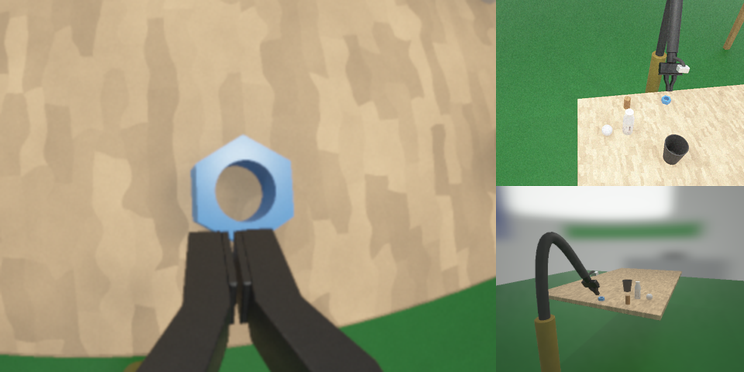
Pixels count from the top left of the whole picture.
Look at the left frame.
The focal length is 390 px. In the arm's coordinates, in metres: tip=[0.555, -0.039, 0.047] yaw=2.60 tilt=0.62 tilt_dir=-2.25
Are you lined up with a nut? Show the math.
Nut: pixel (268, 177)
Going straight down, the gripper lands at: (208, 242)
Gap right in the image: about 0.024 m
Gap up in the image: about 0.026 m
Image right, in the arm's axes = (cos(yaw), sin(yaw)) = (cos(2.60), sin(2.60)) = (-0.857, 0.516)
Image up, in the arm's axes = (-sin(yaw), cos(yaw)) = (-0.516, -0.857)
Move = gap right * image right + gap up * image up = 0.024 * (-0.857, 0.516) + 0.026 * (-0.516, -0.857) = (-0.034, -0.010) m
Goal = tip + move = (0.555, -0.039) + (-0.034, -0.010) = (0.521, -0.049) m
Length of the move = sqrt((-0.034)^2 + (-0.010)^2) = 0.035 m
Lined up (within 0.02 m)? 0.035 >= 0.02, so no
